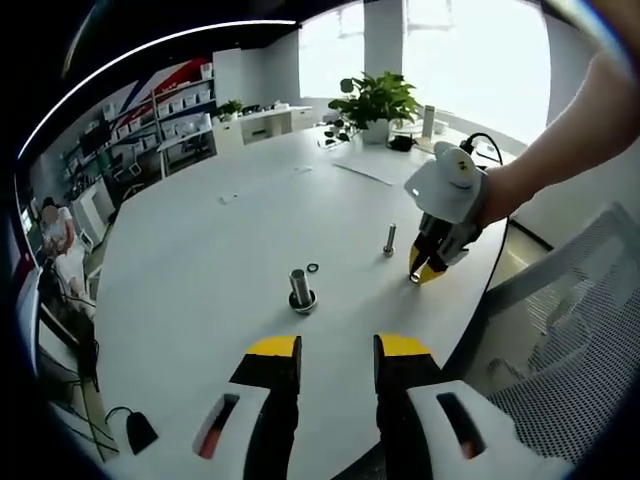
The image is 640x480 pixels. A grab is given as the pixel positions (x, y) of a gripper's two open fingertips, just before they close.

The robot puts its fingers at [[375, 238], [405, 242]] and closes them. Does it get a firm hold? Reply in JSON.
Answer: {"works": true}

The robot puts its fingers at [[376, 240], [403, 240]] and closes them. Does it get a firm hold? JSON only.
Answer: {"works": true}

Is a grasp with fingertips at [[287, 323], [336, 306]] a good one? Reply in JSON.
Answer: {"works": false, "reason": "misses"}

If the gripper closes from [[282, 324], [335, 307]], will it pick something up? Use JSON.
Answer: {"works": false, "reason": "misses"}

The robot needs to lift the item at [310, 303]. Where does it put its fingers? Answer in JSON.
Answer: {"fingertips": [[281, 303], [320, 280]]}

